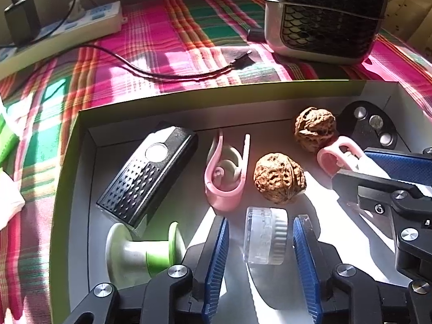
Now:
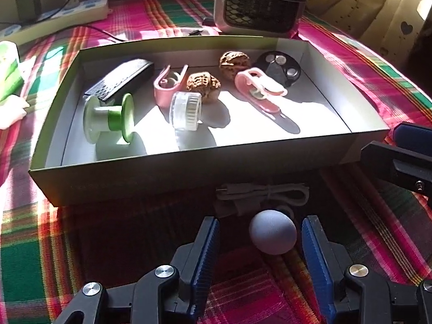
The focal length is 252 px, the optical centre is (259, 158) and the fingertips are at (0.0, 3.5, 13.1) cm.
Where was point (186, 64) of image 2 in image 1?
[246, 131]
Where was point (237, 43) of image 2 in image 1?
[314, 91]
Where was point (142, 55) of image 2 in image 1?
[178, 115]
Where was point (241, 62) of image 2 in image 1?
[326, 128]
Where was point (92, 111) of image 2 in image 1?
[121, 257]
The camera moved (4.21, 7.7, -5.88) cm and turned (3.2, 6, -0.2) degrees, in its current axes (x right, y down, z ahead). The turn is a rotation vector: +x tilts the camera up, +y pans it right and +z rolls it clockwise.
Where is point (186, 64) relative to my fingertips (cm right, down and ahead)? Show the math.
In image 1: (246, 131)
Lens distortion: too large to triangulate
Estimated depth ≈ 22.9 cm
Right of the camera ≈ -7.2 cm
Down from the camera ≈ -9.3 cm
From the fingertips = (right, down, depth) − fingertips = (-7.2, -9.3, 22.9) − (0.0, 3.5, 13.1) = (-7.2, -12.8, 9.8) cm
Between the fingers? no
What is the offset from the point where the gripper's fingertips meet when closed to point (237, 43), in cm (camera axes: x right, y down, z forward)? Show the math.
In image 1: (314, 91)
Lens distortion: too large to triangulate
Estimated depth ≈ 23.2 cm
Right of the camera ≈ -2.2 cm
Down from the camera ≈ -11.4 cm
From the fingertips = (right, down, depth) − fingertips = (-2.2, -11.4, 23.2) − (0.0, 3.5, 13.1) = (-2.2, -14.9, 10.1) cm
Between the fingers? no
